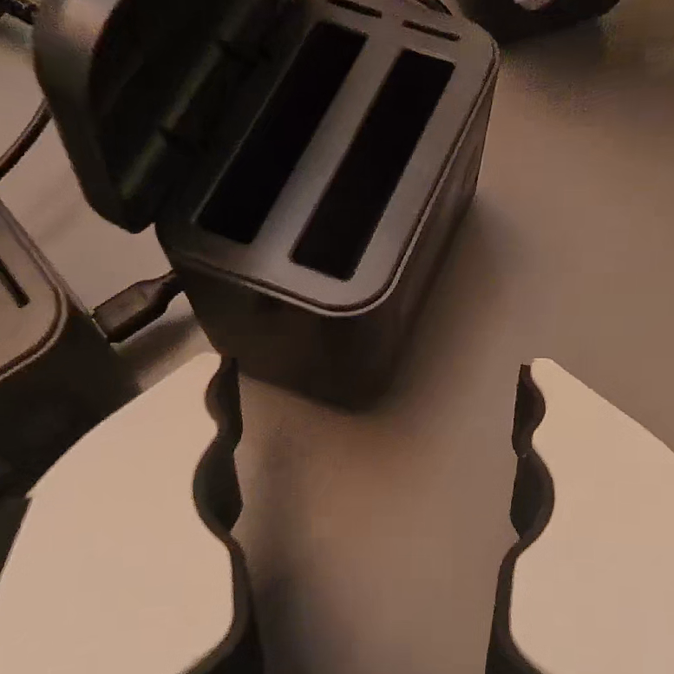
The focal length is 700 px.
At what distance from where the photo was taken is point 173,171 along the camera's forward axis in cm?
13.6

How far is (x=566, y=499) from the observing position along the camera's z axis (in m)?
0.09

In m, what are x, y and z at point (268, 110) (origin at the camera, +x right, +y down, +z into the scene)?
(-0.013, -0.044, 0.147)

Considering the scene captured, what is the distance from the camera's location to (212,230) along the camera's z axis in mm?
138

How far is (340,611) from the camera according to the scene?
0.15m

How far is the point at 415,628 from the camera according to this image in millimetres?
144

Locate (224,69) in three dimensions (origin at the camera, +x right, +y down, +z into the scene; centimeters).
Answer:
(-2.1, -5.0, 14.3)

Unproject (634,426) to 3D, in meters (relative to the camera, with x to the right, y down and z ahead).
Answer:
(0.046, 0.014, 0.103)

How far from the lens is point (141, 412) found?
10.8 cm

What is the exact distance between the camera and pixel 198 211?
0.443ft

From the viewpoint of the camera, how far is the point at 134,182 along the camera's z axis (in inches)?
4.93

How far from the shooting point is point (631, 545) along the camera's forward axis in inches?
3.15
